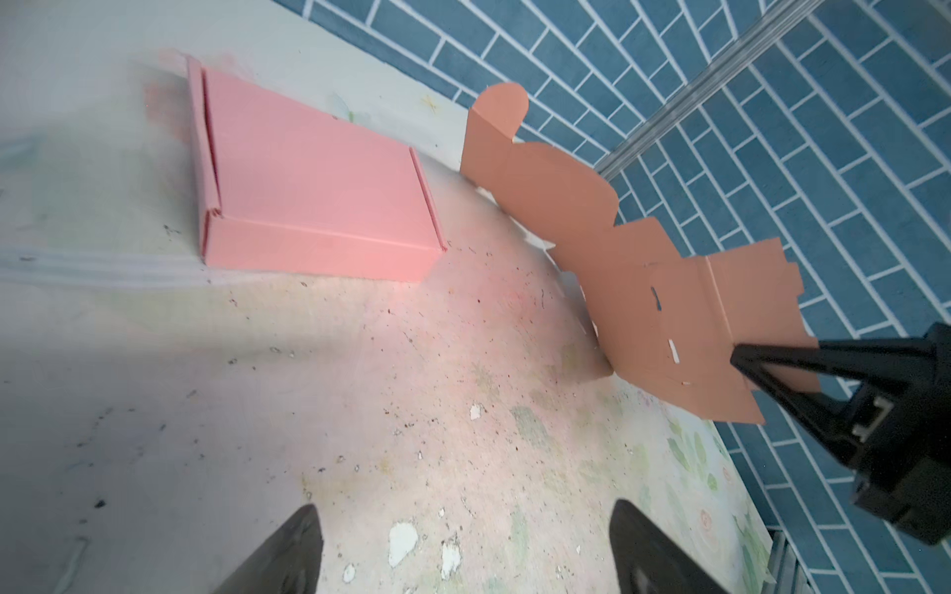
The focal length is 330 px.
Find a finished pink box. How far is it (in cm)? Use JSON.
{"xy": [315, 199], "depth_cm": 20.5}
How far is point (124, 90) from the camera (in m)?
0.206
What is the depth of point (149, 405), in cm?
15.4
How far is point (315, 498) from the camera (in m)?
0.178
